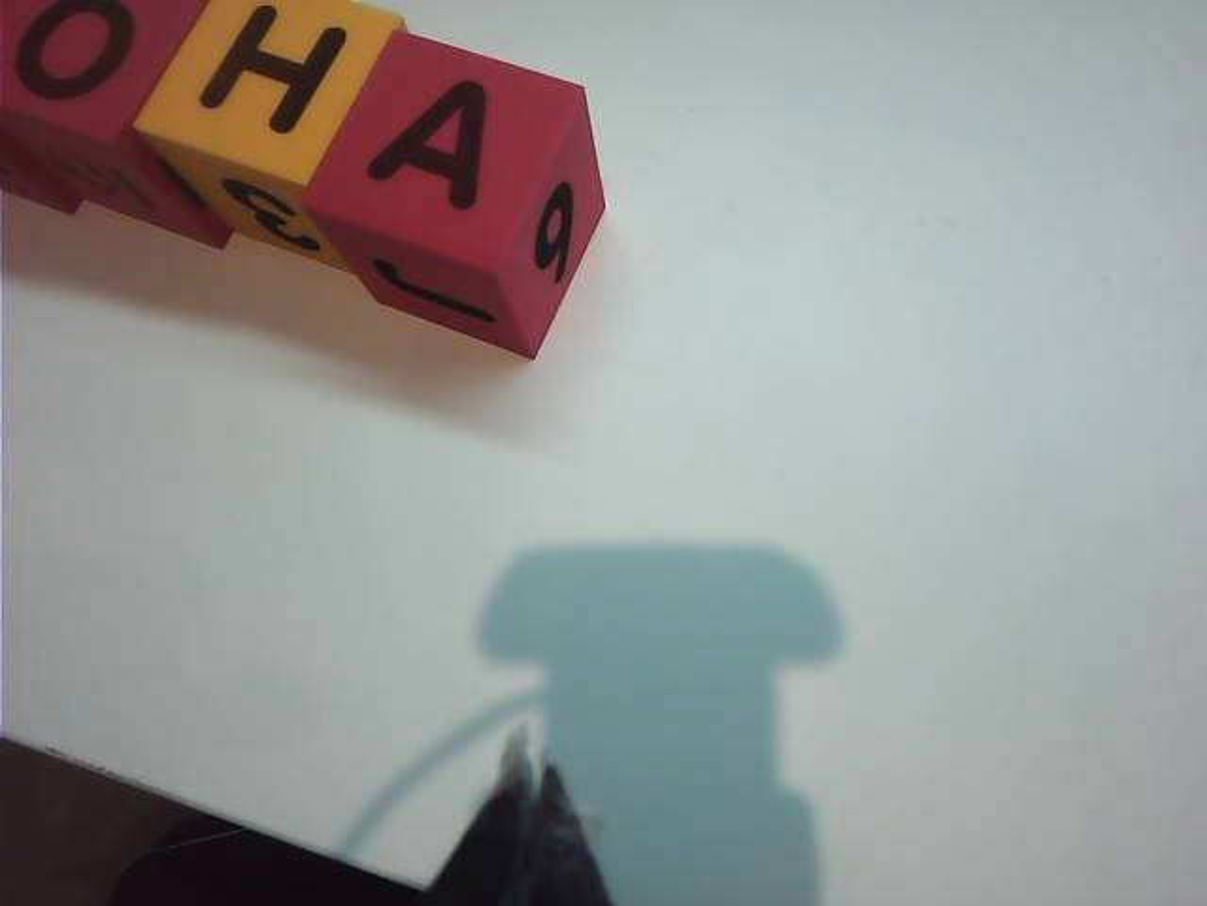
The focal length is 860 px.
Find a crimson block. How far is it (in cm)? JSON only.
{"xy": [455, 189], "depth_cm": 19.2}
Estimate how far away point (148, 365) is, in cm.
24.3
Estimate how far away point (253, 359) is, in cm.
24.1
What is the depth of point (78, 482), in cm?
23.5
